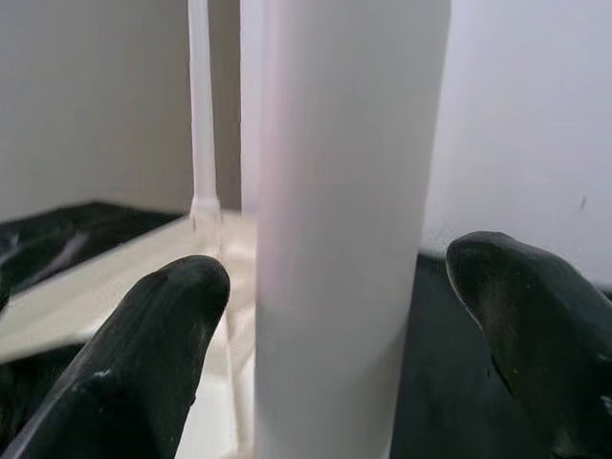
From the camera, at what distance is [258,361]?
8.7 centimetres

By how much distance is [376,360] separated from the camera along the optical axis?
0.08 m

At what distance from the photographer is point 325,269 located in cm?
7.9

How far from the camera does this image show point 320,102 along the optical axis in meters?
0.07

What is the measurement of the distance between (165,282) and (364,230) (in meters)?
0.04

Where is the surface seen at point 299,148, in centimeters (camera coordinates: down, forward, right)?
(-1.5, 7.4, -0.1)

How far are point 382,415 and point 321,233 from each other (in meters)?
0.04

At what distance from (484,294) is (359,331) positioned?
2.9cm

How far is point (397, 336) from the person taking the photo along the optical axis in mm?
84

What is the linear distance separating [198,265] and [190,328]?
0.053 ft

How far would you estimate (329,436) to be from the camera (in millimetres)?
82

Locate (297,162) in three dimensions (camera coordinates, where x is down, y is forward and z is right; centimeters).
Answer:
(-1.2, 7.5, -0.1)

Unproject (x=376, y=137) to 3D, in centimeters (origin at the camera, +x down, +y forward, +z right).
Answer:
(-1.6, 7.2, 1.3)

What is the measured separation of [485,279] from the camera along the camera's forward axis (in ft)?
0.27

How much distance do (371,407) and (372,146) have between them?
55 millimetres

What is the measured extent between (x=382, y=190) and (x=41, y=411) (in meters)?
0.07

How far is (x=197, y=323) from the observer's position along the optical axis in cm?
8.0

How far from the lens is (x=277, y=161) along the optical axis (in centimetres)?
7.5
